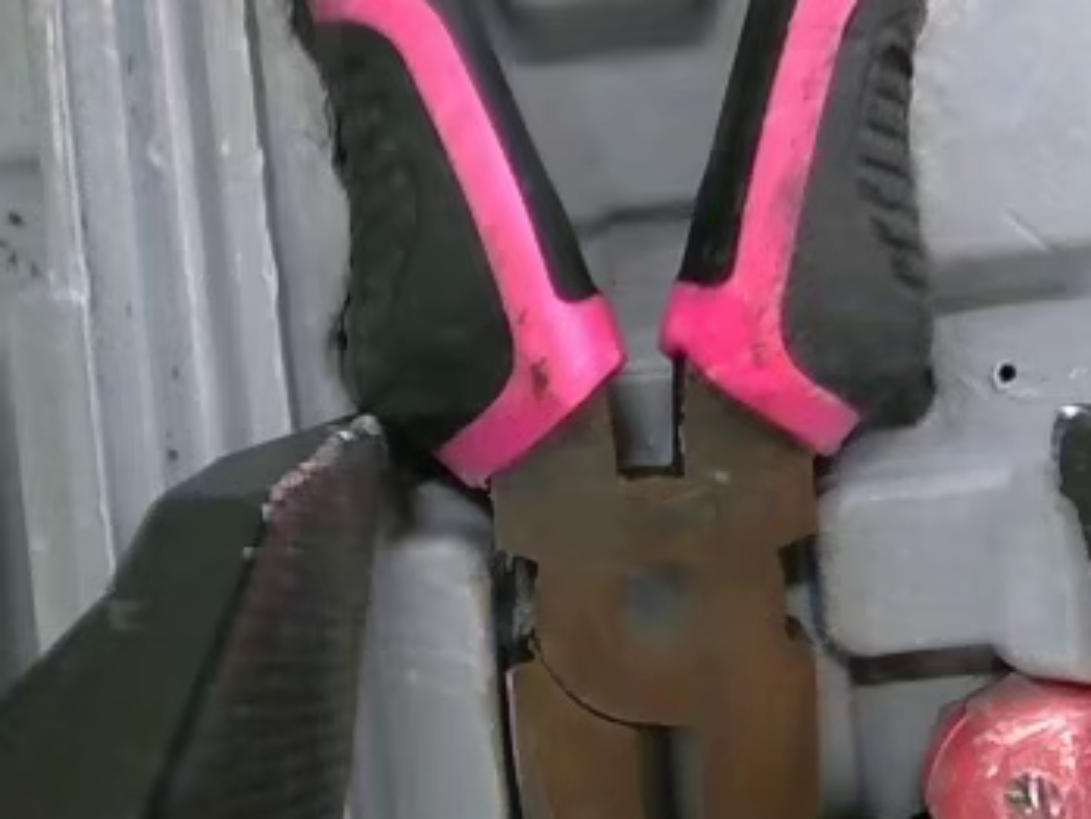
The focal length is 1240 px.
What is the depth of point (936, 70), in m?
0.109
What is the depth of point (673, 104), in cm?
11.3
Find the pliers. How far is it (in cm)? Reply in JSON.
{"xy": [661, 676], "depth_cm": 10.2}
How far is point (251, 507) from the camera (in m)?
0.084
